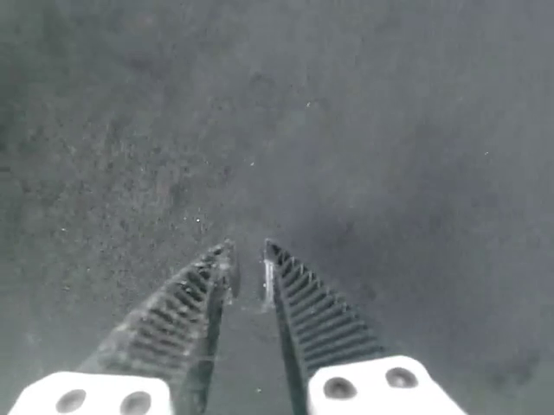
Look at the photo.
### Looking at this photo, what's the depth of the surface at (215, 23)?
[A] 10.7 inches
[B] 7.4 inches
B

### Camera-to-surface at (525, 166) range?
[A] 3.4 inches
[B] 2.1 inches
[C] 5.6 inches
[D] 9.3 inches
D

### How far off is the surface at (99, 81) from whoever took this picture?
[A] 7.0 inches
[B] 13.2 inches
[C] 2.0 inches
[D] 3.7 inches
A

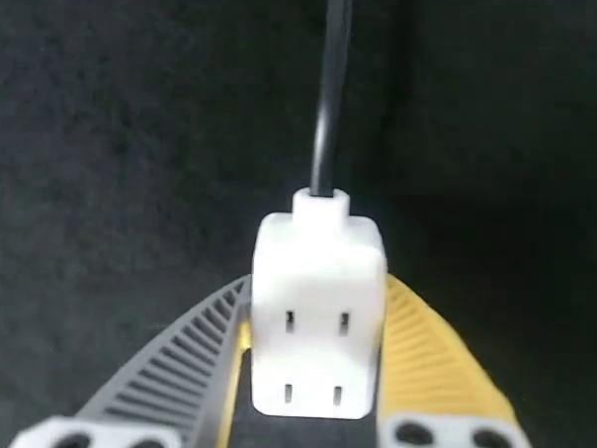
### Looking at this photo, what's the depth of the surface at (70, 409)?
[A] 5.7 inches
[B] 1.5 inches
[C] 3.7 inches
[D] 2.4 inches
A

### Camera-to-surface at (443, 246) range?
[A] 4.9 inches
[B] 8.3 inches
A

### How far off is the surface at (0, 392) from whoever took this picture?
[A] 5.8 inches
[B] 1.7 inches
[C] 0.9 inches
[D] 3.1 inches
A

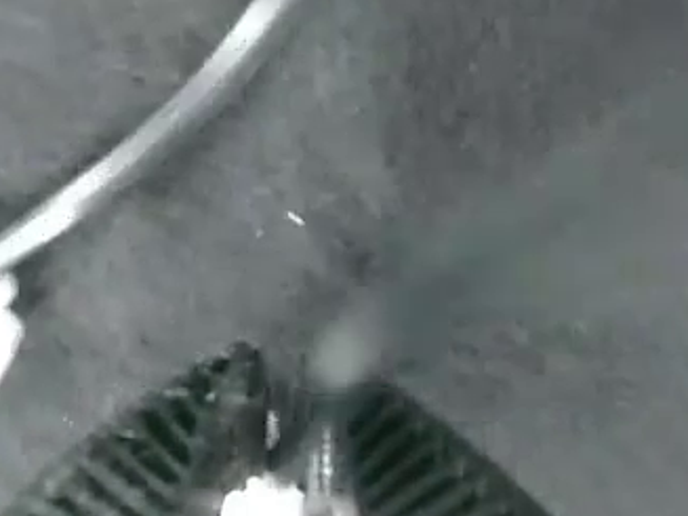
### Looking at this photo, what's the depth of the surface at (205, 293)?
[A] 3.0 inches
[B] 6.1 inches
B

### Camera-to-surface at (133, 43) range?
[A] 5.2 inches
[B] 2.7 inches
A

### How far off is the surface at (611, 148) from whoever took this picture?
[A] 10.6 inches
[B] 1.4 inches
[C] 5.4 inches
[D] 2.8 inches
C

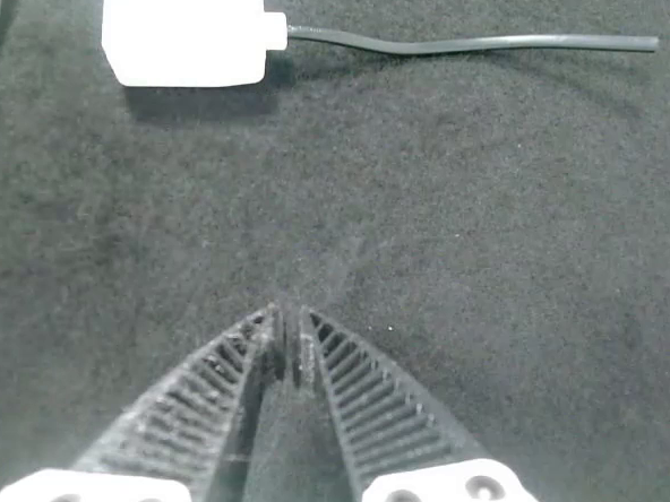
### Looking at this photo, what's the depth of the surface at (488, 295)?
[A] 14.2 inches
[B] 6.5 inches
B

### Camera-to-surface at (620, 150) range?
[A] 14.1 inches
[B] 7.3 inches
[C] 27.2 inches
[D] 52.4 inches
B

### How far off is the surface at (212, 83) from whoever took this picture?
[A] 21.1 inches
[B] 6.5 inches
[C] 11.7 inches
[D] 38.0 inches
B

